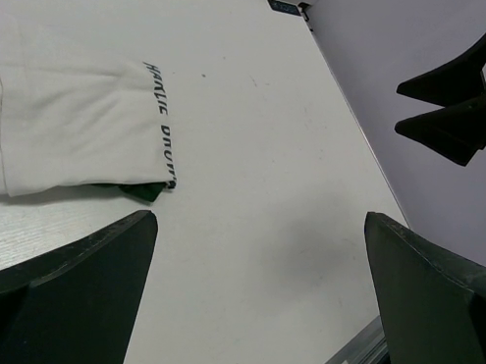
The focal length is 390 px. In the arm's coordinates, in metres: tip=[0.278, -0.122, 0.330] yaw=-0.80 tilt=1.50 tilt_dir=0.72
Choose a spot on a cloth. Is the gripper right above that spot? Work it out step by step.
Cloth: at (62, 112)
Where the gripper would land: (53, 344)
Gap right in the image ≈ -0.070 m (as if seen from straight overhead; perspective puts the point's pixel right of the landing spot)
Gap up in the image ≈ 0.218 m
Image right, in the arm's axes = (cos(yaw), sin(yaw)) = (cos(-0.80), sin(-0.80)) = (0.697, -0.717)
Image up, in the arm's axes = (-sin(yaw), cos(yaw)) = (0.717, 0.697)
Move = gap right * image right + gap up * image up = -0.070 * (0.697, -0.717) + 0.218 * (0.717, 0.697) = (0.108, 0.202) m
Target = tip + move = (0.278, -0.122) + (0.108, 0.202) = (0.386, 0.080) m
Length of the move = sqrt(0.108^2 + 0.202^2) = 0.229 m
Lined up (within 0.02 m)? 0.229 >= 0.02, so no
